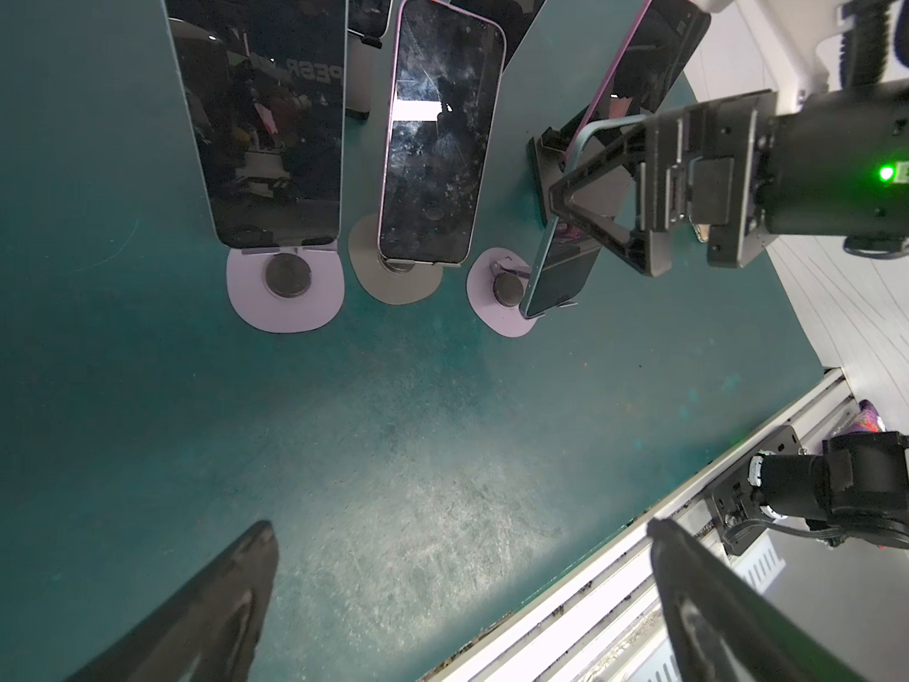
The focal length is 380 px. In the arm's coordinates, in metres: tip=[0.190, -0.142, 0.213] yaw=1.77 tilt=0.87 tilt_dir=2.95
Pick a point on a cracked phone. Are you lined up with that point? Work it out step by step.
Cracked phone: pixel (451, 46)
Spot straight below the gripper: (338, 492)
Offset right in the image ≈ 0.024 m
Offset up in the image ≈ 0.244 m
Image right, in the arm's axes = (cos(yaw), sin(yaw)) = (cos(1.77), sin(1.77)) = (-0.198, 0.980)
Image up, in the arm's axes = (-sin(yaw), cos(yaw)) = (-0.980, -0.198)
Move = offset right × image right + offset up × image up = 0.024 × (-0.198, 0.980) + 0.244 × (-0.980, -0.198) = (-0.244, -0.025) m
Target = tip + move = (0.190, -0.142) + (-0.244, -0.025) = (-0.054, -0.167) m
Length of the move = √((-0.244)² + (-0.025)²) = 0.245 m
Lined up (within 0.02 m)? 0.245 ≥ 0.02, so no
